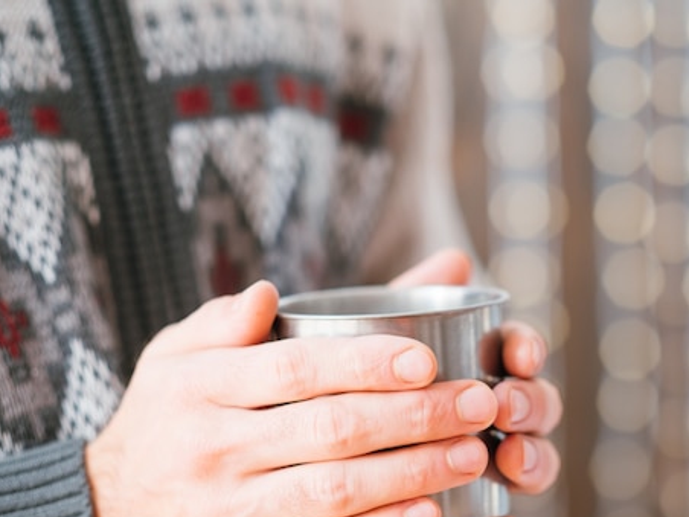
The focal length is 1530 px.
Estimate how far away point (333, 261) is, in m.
0.740
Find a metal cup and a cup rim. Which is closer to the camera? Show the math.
Metal cup: pixel (453, 353), depth: about 49.4 cm
Cup rim: pixel (384, 292), depth: about 55.9 cm
Depths: 49.4 < 55.9
Answer: metal cup
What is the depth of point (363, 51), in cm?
73.3
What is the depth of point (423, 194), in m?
0.767
